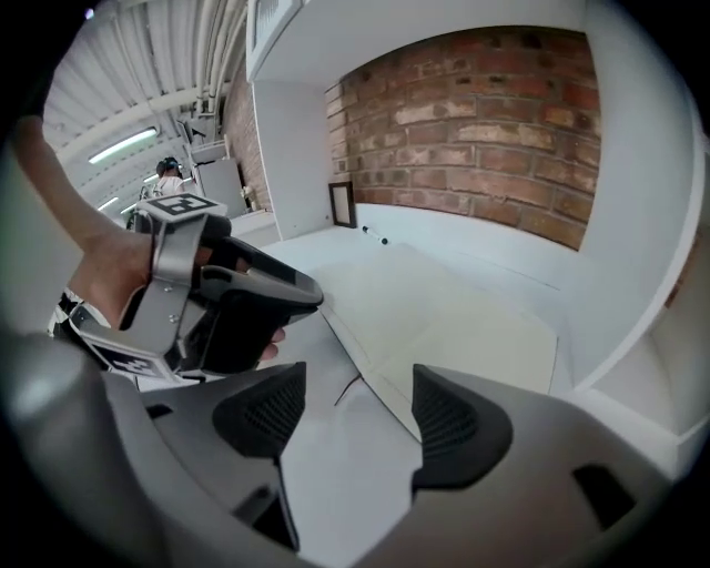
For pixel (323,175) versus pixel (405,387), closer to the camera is pixel (405,387).
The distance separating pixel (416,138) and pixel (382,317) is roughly 474 millimeters.
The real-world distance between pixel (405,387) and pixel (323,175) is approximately 635 millimeters.
